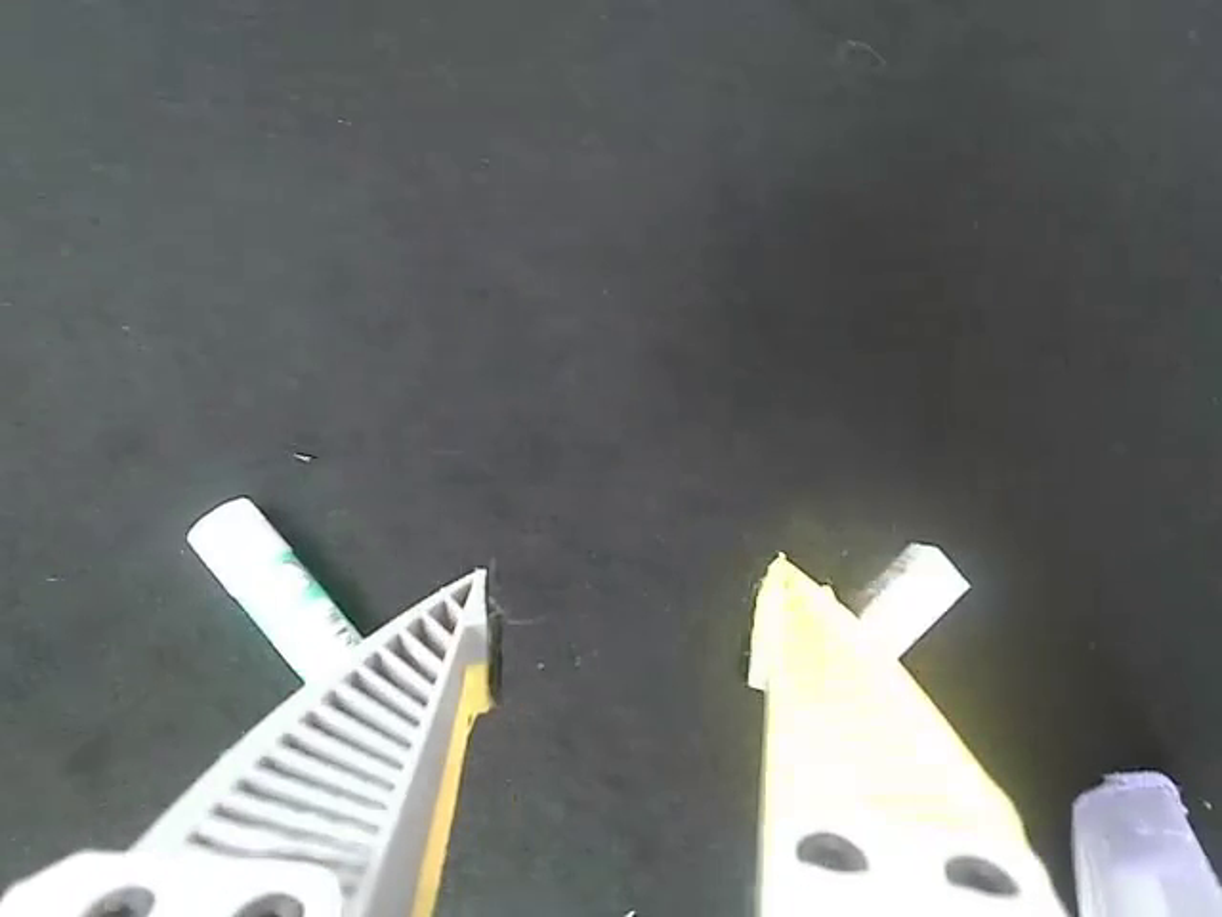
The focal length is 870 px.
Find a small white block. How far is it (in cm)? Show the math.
Position in the image: (911, 595)
Opposite edges: (882, 571), (934, 623)
Apparent size = √((934 - 882)² + (623 - 571)²) = 74 px
True size ≈ 2.1 cm
Distance from the camera = focal length · true size / apparent size = 870 · 2.1 / 74 = 24.7 cm
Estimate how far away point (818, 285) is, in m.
0.270
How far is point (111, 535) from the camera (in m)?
0.273
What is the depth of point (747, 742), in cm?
25.8
